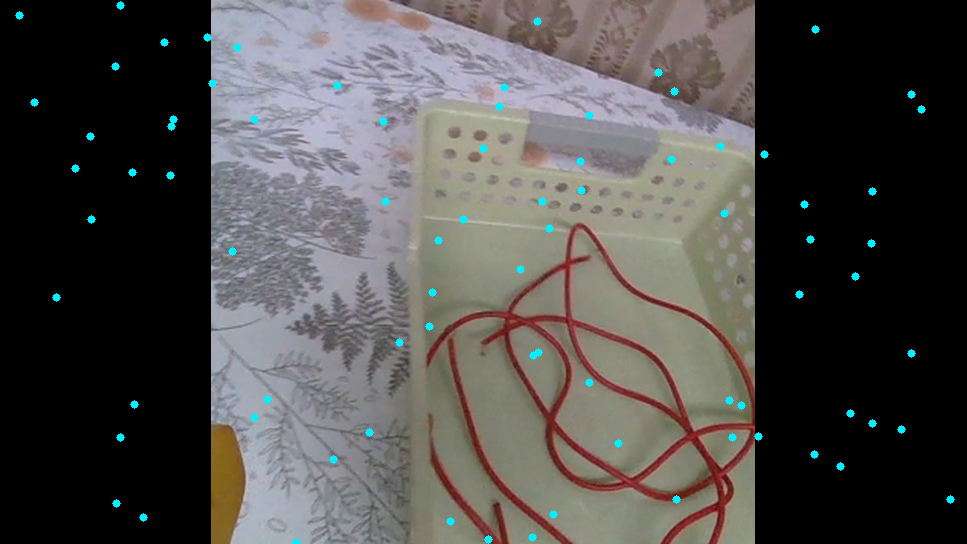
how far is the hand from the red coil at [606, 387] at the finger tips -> about 245 millimetres
